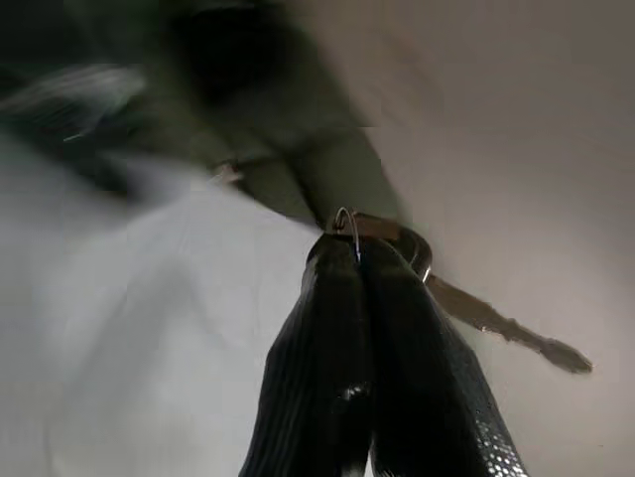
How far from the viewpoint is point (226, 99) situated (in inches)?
30.39

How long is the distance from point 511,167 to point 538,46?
0.23 meters

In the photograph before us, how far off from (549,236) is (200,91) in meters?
0.74

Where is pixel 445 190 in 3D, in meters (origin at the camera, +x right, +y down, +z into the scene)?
(0.269, -0.089, 0.834)

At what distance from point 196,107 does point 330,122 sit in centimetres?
26.0

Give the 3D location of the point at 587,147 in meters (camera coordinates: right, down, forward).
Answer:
(0.535, -0.168, 0.785)

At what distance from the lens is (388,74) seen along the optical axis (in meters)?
0.82

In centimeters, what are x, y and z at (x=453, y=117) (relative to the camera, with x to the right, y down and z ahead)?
(28.1, -23.6, 81.8)

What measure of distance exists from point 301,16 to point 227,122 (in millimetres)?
271

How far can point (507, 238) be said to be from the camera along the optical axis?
2.715ft

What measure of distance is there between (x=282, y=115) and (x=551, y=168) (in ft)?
1.80

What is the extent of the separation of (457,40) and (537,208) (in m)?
0.37

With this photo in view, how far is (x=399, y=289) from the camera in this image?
7.1cm

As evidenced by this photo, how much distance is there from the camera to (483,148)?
0.81m

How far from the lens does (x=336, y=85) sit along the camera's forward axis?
2.648 ft

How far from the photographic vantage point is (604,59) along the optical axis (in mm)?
753

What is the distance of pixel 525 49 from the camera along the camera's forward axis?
0.78 meters

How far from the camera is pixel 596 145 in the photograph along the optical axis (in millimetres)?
781
